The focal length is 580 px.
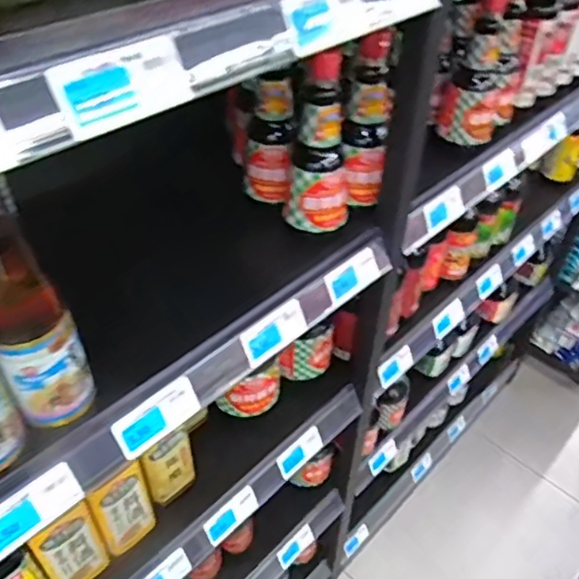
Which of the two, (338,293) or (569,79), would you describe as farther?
(569,79)

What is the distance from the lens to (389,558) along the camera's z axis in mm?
1774

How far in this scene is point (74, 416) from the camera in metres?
0.48

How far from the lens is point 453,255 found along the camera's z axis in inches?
42.43

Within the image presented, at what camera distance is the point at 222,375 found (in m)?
0.56

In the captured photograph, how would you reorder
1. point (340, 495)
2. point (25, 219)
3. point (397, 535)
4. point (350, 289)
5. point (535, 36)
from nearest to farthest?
point (350, 289) → point (25, 219) → point (535, 36) → point (340, 495) → point (397, 535)

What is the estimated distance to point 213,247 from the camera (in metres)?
0.84

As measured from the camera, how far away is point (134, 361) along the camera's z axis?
85.4 centimetres

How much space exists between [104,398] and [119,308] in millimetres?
135

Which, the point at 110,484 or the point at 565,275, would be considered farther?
the point at 565,275

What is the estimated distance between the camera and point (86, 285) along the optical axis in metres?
0.82

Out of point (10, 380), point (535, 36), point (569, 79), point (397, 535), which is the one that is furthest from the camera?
point (397, 535)

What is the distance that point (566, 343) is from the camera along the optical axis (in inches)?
82.35

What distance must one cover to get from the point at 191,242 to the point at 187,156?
12.3 centimetres

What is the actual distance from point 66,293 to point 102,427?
37.0 centimetres

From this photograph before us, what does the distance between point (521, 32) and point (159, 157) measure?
56.2cm

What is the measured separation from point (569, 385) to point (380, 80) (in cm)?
184.1

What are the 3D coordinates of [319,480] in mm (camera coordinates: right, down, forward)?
(59, 369, 1119)

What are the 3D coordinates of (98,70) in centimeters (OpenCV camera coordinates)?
(-10.5, -12.0, 31.9)

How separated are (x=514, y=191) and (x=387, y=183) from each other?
55.4 cm

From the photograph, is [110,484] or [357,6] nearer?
[357,6]

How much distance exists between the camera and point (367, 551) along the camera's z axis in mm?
1775

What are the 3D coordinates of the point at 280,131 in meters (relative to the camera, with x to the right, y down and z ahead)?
(-0.011, -0.182, 0.668)
